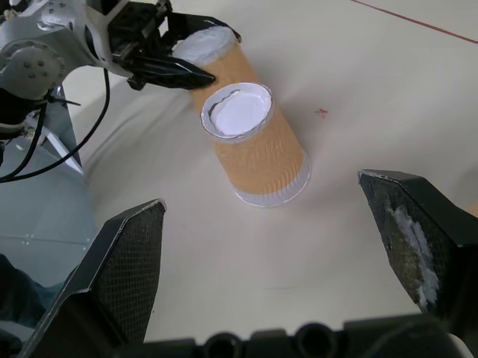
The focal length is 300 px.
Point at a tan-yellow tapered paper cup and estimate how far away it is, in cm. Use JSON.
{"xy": [264, 160], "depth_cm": 20.8}
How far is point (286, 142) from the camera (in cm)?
21.3
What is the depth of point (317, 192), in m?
0.242
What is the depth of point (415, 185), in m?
0.073
